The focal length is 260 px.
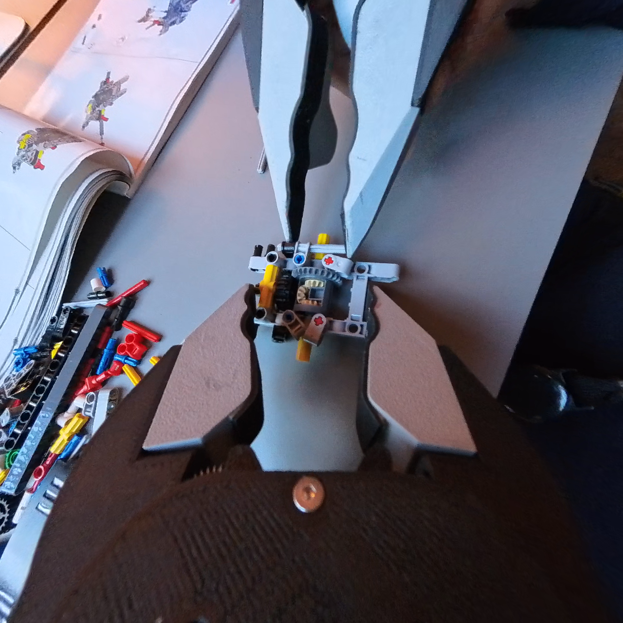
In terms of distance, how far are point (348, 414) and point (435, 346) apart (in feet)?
0.225

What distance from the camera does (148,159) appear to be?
215 millimetres

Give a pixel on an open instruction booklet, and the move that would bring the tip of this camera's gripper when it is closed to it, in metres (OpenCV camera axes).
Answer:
(101, 111), offset (-0.195, -0.171, 0.090)

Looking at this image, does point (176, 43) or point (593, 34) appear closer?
point (593, 34)

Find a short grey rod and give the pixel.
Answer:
[262,165]

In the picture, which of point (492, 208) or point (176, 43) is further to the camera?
point (176, 43)

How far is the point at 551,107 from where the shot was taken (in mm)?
161

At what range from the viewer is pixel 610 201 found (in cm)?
24.1

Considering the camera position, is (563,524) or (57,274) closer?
(563,524)

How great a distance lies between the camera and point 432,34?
8.8cm

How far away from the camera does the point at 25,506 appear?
6.02 inches

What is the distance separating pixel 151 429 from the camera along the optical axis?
65 mm

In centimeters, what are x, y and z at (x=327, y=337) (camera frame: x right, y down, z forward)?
(0.9, 1.5, 15.2)

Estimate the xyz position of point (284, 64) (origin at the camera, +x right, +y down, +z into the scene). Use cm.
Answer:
(-1.2, -10.7, 11.3)

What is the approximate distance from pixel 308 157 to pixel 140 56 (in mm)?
265

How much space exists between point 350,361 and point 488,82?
8.13 inches

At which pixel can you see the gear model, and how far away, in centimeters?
[313,290], 14.0 centimeters

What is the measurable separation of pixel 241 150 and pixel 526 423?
0.863 ft

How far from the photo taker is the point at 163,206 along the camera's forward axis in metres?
0.205

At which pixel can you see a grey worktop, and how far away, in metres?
[189, 215], 0.197 metres

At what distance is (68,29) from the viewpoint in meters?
0.309
